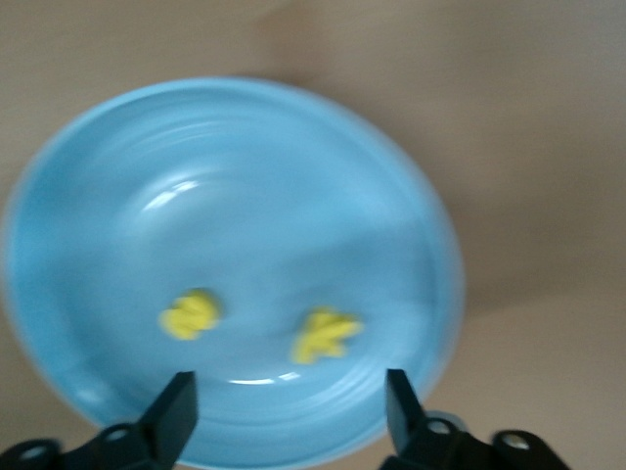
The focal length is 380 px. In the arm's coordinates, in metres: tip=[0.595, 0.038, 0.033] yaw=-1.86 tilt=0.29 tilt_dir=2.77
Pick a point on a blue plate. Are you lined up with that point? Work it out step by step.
Blue plate: pixel (294, 176)
Where the gripper would land: (297, 338)
Gap right in the picture: about 0.002 m
Gap up in the picture: about 0.083 m
Picture right, in the arm's axes = (cos(yaw), sin(yaw)) = (cos(-1.86), sin(-1.86)) = (-0.285, -0.958)
Picture up, in the arm's axes = (-sin(yaw), cos(yaw)) = (0.958, -0.285)
Move = gap right * picture right + gap up * picture up = 0.002 * (-0.285, -0.958) + 0.083 * (0.958, -0.285) = (0.079, -0.026) m
Target = tip + move = (0.595, 0.038) + (0.079, -0.026) = (0.674, 0.012) m
Length of the move = sqrt(0.079^2 + (-0.026)^2) = 0.083 m
Lined up (within 0.02 m)? 0.083 >= 0.02, so no
